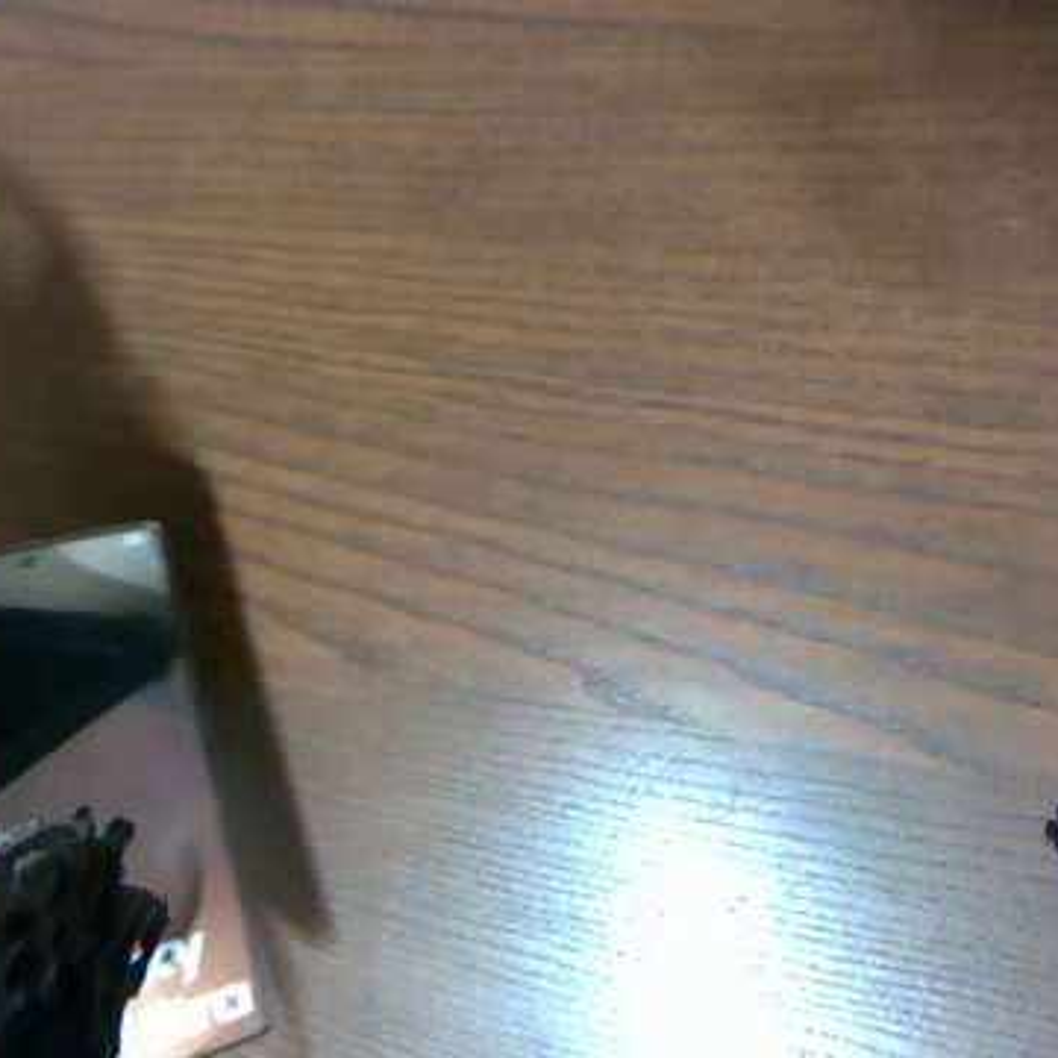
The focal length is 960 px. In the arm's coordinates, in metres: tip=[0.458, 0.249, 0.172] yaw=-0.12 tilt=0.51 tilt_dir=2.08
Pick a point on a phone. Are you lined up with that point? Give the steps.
Phone: at (130, 768)
Going straight down, the gripper lands at: (766, 642)
Error right in the picture ≈ -0.206 m
Error up in the picture ≈ -0.052 m
Picture right, in the arm's axes = (cos(yaw), sin(yaw)) = (cos(-0.12), sin(-0.12)) = (0.993, -0.120)
Picture up, in the arm's axes = (-sin(yaw), cos(yaw)) = (0.120, 0.993)
Move = error right × picture right + error up × picture up = -0.206 × (0.993, -0.120) + (-0.052) × (0.120, 0.993) = (-0.211, -0.027) m
Target = tip + move = (0.458, 0.249) + (-0.211, -0.027) = (0.247, 0.222) m
Length of the move = √((-0.211)² + (-0.027)²) = 0.213 m
Lined up (within 0.02 m)? 0.213 ≥ 0.02, so no
